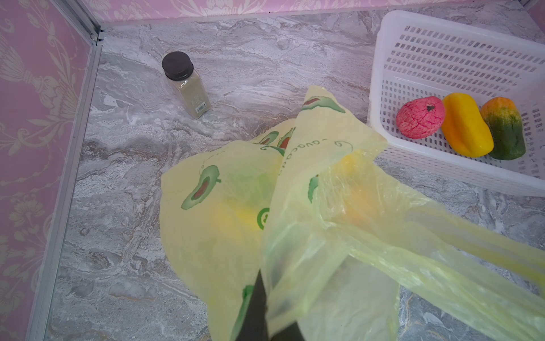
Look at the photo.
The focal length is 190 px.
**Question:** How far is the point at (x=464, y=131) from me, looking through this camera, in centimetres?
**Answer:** 34.5

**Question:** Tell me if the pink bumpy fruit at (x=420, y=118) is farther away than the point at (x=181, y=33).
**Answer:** no

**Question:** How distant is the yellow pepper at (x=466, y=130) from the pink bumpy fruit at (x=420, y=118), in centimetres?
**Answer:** 9.4

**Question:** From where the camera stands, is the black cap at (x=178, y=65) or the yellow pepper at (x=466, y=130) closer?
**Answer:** black cap

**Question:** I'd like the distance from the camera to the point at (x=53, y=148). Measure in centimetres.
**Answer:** 37.0

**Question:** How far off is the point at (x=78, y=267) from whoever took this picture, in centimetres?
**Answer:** 29.0

